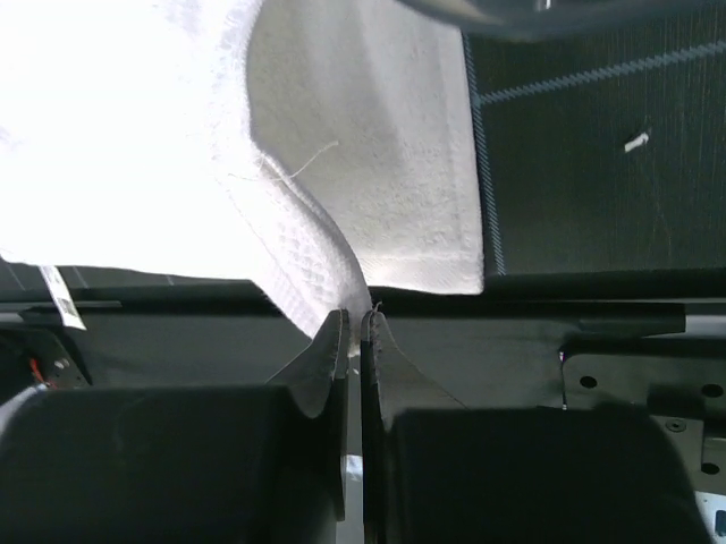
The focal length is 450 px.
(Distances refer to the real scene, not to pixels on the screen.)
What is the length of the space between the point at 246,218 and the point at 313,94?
0.205 ft

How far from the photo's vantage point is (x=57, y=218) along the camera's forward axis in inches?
11.88

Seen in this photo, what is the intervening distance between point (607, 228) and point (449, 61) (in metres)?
0.081

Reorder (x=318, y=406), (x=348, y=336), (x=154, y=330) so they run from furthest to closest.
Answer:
(x=154, y=330) → (x=348, y=336) → (x=318, y=406)

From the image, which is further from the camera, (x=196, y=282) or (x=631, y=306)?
(x=196, y=282)

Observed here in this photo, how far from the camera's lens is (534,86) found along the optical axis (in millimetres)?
145

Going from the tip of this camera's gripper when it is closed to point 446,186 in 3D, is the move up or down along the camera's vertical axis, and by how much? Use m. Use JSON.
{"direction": "up", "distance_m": 0.051}

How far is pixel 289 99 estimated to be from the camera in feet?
0.596

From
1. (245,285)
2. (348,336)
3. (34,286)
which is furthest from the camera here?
(34,286)

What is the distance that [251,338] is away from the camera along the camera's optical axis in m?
0.277

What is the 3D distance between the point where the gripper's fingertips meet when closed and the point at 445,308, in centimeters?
7.0

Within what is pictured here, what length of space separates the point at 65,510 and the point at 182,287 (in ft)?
0.903

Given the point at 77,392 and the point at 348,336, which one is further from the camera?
the point at 348,336

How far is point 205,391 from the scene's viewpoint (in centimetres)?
3.4

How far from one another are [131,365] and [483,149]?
0.336 m

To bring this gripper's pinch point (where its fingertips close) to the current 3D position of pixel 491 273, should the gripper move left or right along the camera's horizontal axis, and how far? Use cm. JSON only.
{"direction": "right", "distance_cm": 5.6}

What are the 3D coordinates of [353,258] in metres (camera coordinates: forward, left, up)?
(0.144, 0.004, 0.004)

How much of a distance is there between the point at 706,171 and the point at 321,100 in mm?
135

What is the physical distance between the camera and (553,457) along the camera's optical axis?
3.1 centimetres

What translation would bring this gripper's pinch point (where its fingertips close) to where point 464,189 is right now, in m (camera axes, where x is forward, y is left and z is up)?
(0.022, -0.041, 0.050)

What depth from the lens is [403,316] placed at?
217 millimetres

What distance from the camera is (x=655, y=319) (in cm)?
16.4

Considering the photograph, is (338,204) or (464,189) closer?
(464,189)

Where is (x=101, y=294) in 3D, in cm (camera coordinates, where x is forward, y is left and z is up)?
(33.4, 19.9, -1.7)

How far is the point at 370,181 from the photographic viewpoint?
18.6cm

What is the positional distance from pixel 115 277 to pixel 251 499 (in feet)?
1.060

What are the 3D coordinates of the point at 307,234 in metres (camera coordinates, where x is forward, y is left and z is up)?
(0.142, 0.018, 0.012)
